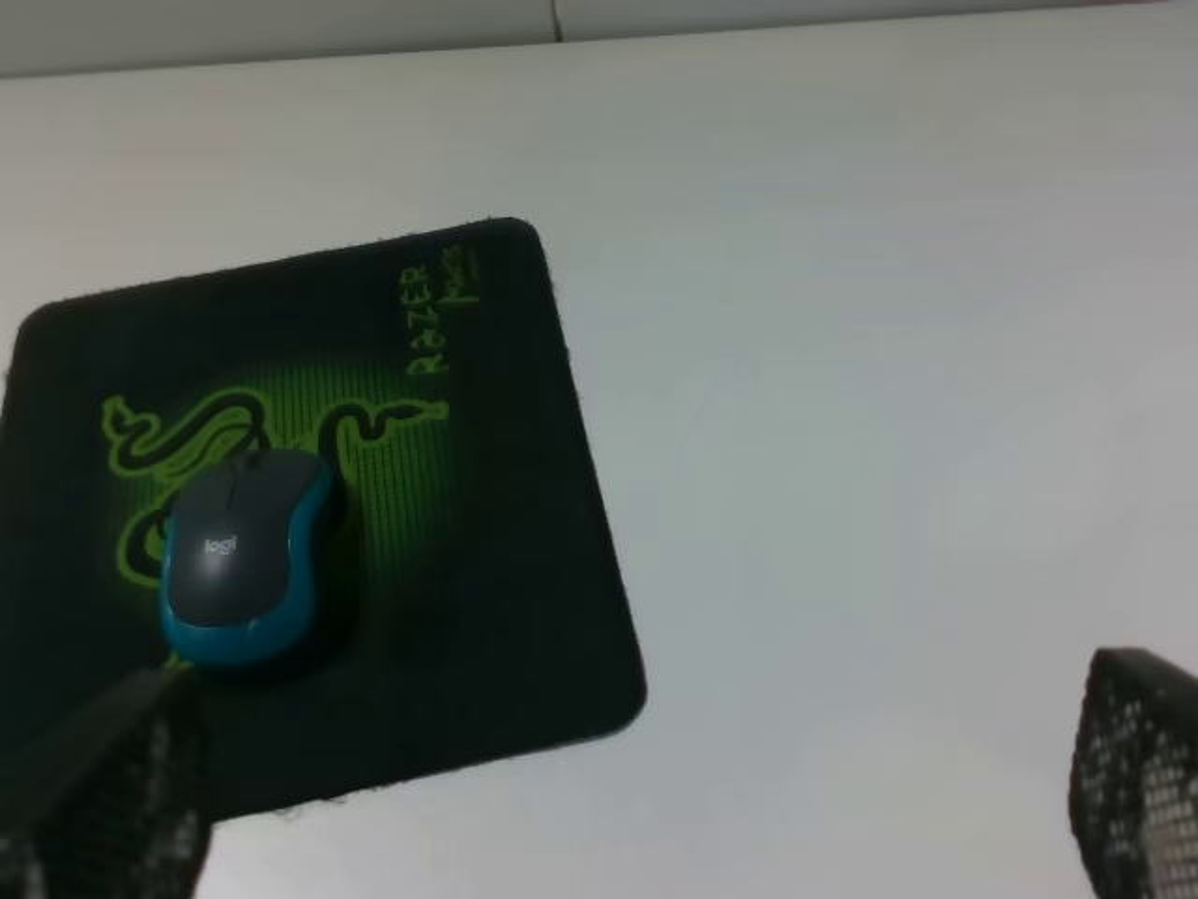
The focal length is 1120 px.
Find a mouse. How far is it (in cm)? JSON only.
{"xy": [248, 519], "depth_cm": 40.3}
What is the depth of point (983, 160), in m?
0.54
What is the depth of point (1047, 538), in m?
0.41
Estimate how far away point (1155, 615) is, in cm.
38.7
